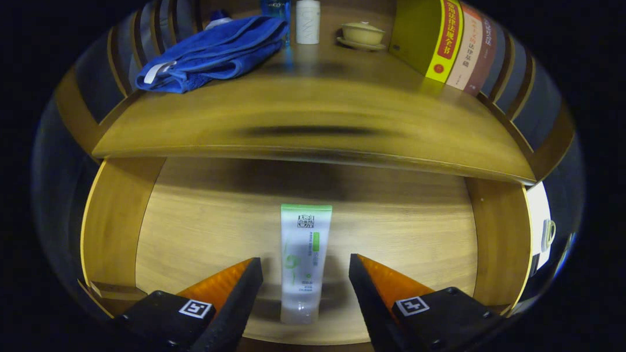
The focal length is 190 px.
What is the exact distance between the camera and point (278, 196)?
24.0 centimetres

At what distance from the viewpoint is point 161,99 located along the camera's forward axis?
0.155 meters

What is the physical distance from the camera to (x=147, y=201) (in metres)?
0.215

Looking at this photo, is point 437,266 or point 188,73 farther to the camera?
point 437,266

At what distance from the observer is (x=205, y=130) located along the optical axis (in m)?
0.119

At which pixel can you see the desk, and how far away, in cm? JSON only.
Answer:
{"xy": [307, 121], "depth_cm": 12.4}

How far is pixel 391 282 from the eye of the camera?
94 mm

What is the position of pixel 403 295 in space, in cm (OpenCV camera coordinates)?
(5.2, 7.5, 7.6)

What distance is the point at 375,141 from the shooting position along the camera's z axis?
0.379 ft

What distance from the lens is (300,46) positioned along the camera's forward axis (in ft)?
0.854

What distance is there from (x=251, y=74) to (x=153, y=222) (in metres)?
0.270

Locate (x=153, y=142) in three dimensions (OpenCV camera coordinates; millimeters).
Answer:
(-131, -35, 115)

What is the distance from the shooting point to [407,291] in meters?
0.081

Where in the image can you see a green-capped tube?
[304, 261]

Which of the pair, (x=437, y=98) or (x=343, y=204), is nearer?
(x=437, y=98)

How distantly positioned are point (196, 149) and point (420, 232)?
10.49 inches

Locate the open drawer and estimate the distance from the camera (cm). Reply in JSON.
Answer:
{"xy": [202, 214], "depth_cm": 21.9}

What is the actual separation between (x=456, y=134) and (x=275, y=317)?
276 millimetres

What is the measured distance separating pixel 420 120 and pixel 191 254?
0.975 feet

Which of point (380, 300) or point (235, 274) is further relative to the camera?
point (235, 274)
